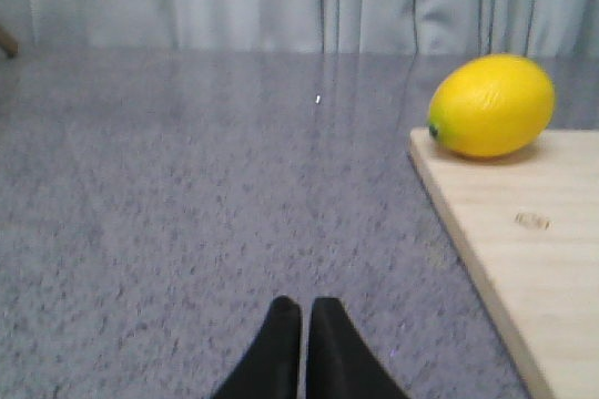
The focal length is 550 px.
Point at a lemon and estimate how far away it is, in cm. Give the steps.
Location: (491, 106)
Endpoints: (429, 105), (554, 105)
Size in the image = 554 - 429 = 125 px
Actual size ≈ 7.8 cm
Depth = focal length · actual size / size in the image = 550 · 7.8 / 125 = 34.3 cm
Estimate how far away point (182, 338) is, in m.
0.24
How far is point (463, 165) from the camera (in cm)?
35.8
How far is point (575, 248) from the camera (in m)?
0.28
